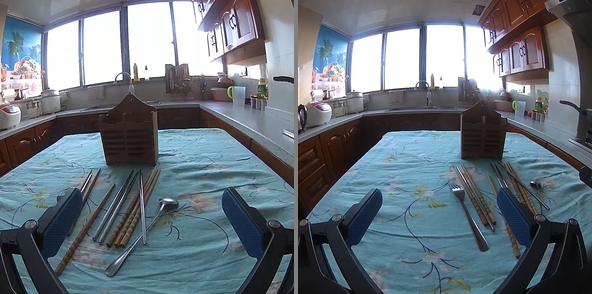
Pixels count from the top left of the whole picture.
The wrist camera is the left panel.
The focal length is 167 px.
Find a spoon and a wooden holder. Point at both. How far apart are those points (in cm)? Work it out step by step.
Spoon: at (168, 203), depth: about 27.2 cm
Wooden holder: at (129, 137), depth: about 42.0 cm
Gap across the image: about 14.3 cm
Depth gap = 42.0 - 27.2 = 14.8 cm
Distance = sqrt(gap across the image^2 + depth gap^2) = sqrt(14.3^2 + 14.8^2) = 20.6 cm
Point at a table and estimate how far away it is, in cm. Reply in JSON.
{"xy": [202, 171], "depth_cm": 37.3}
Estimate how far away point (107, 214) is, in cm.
25.1
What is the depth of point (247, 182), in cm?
30.3
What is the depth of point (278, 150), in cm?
34.1
